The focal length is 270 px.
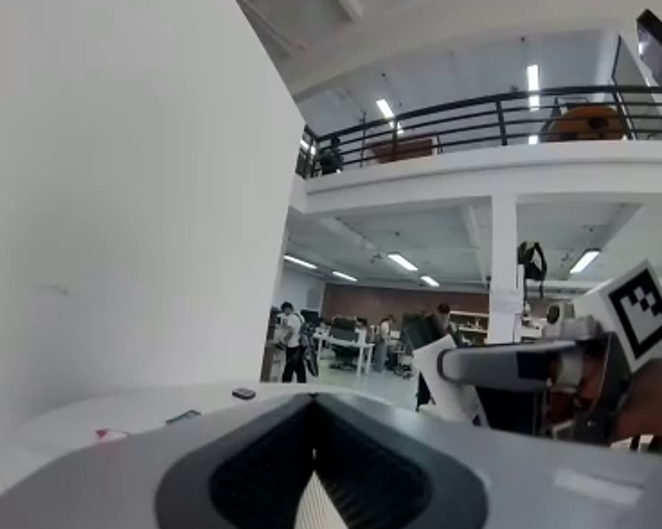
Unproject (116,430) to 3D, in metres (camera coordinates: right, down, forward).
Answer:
(-0.452, 0.356, 0.422)

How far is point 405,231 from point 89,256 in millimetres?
4043

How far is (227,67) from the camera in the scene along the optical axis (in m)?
0.92

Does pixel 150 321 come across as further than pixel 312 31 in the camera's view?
No

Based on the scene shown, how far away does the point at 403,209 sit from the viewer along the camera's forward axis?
291.4 centimetres

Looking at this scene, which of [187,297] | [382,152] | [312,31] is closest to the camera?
[187,297]

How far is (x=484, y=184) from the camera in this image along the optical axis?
2324 millimetres

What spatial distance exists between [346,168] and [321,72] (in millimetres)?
2131

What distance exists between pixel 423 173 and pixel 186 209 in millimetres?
2407

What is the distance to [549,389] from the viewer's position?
0.497 ft

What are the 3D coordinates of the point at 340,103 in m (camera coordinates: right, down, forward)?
(0.262, -3.726, 5.756)

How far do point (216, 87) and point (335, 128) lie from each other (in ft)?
20.73

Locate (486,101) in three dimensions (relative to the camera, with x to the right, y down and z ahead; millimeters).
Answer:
(1794, -1854, 2630)

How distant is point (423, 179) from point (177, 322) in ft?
8.50

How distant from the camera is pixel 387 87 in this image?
5.23 meters

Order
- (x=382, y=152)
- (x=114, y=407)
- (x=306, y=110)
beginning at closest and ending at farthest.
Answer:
(x=114, y=407) < (x=382, y=152) < (x=306, y=110)

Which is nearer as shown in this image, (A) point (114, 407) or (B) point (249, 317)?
(A) point (114, 407)

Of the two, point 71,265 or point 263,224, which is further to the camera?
point 263,224

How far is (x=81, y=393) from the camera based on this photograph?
533 millimetres

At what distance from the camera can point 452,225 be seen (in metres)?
3.61

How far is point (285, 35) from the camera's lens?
4.29 metres

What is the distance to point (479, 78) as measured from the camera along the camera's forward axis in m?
4.54

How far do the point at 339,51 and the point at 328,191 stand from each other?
2.94 metres
